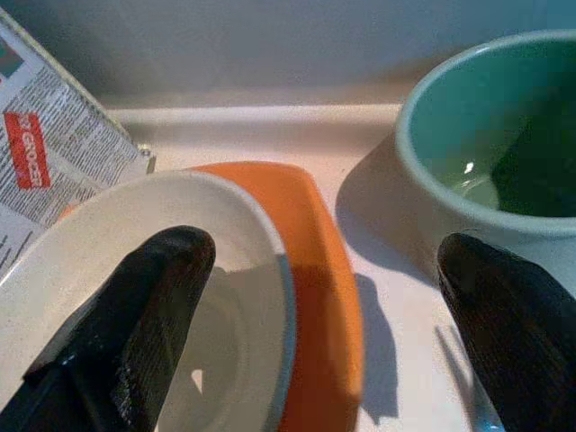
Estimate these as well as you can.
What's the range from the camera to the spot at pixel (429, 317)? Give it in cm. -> 16.4 cm.
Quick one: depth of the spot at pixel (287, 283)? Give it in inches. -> 4.8 in.
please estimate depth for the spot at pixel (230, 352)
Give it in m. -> 0.158 m.
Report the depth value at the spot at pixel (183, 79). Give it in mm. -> 233 mm.
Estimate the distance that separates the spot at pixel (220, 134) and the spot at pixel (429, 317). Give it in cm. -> 17.6 cm.
